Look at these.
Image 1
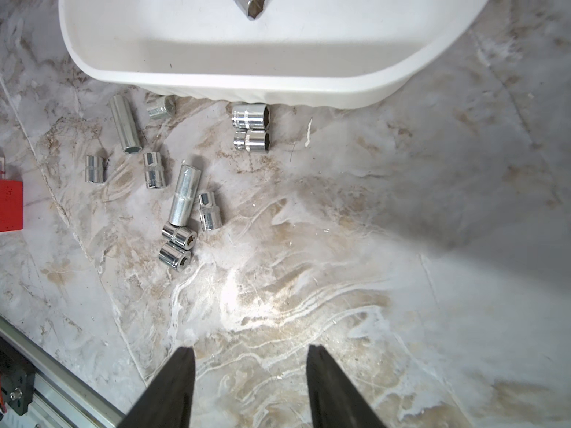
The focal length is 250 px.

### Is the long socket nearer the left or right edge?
left

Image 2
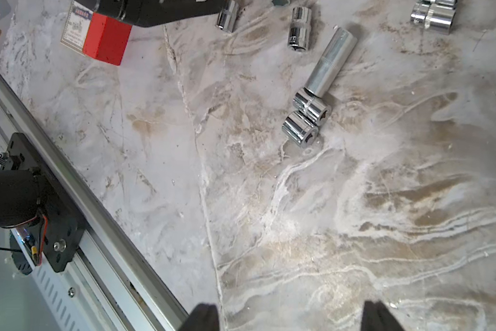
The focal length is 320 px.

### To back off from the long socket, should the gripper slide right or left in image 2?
left

